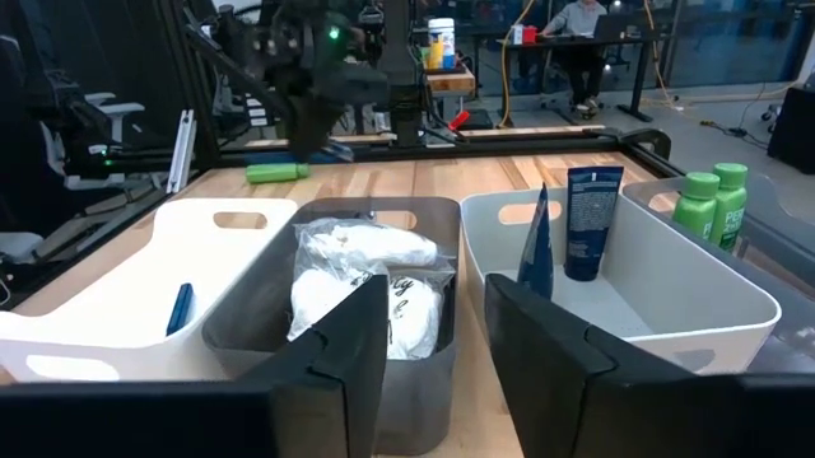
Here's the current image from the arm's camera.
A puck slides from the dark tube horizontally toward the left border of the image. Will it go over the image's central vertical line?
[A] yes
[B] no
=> [A]
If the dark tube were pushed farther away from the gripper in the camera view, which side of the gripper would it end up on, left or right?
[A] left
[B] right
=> [B]
